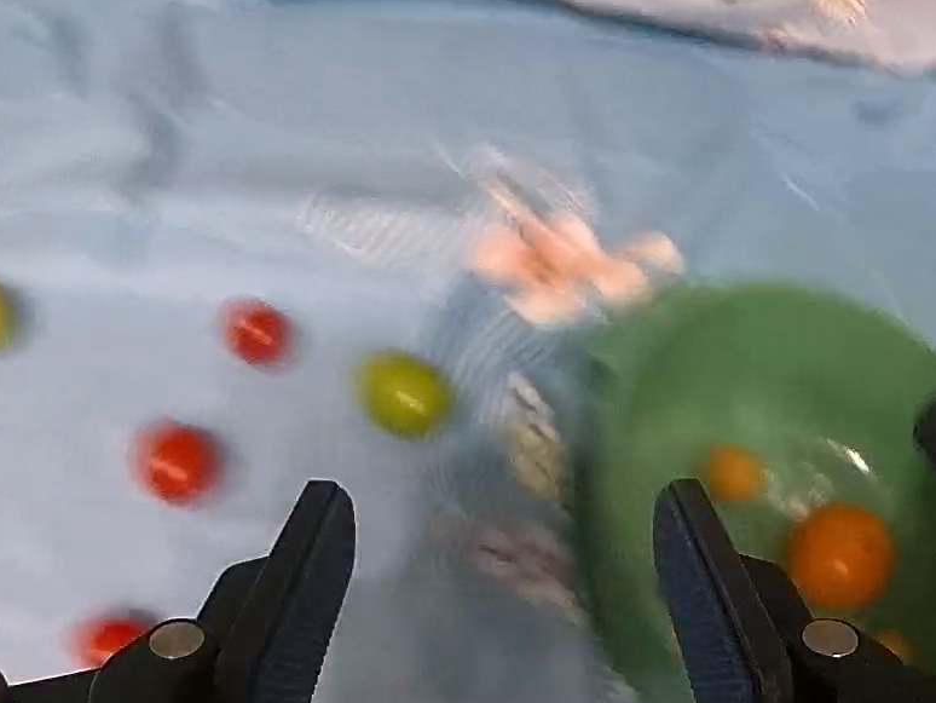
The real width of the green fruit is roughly 40 mm.
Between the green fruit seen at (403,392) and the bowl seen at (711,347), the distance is 131 mm.
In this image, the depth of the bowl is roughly 312 mm.
